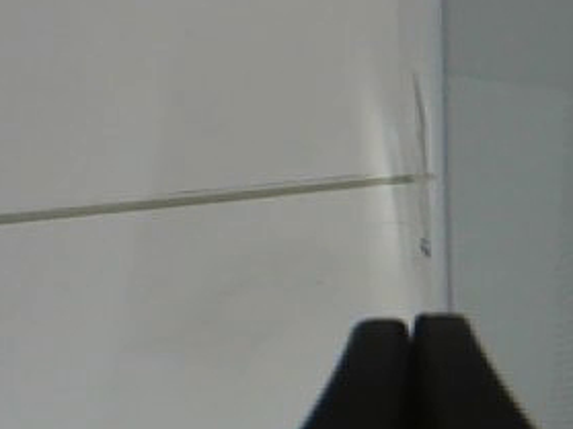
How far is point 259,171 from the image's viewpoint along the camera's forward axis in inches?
23.65

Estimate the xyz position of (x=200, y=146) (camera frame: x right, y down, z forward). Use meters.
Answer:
(-0.052, -0.042, 0.628)

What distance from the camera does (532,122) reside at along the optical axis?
0.209 meters

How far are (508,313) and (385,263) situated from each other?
27.0cm

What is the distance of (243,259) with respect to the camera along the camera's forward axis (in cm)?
53.6

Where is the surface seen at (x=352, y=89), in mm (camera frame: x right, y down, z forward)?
(43, -82, 662)

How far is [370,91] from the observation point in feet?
2.153

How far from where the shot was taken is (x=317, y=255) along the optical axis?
53.1 centimetres

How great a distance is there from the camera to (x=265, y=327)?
1.604 feet

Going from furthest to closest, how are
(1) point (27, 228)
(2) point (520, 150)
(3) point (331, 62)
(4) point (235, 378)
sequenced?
1. (3) point (331, 62)
2. (1) point (27, 228)
3. (4) point (235, 378)
4. (2) point (520, 150)

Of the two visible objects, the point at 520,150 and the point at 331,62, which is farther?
the point at 331,62

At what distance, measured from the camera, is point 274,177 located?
1.945 feet

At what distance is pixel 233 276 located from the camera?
525 millimetres

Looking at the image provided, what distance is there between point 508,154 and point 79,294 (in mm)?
347

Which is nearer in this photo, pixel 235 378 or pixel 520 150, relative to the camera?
pixel 520 150

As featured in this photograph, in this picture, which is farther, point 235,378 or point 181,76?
point 181,76

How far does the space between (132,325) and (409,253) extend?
0.140 meters

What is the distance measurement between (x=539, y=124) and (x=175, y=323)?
0.319 m

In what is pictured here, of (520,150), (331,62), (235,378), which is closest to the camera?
(520,150)

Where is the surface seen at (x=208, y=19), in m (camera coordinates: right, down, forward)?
(-0.059, -0.147, 0.771)

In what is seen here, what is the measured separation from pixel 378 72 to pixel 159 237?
202 mm

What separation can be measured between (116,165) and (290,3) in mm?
231

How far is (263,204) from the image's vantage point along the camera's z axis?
22.70 inches
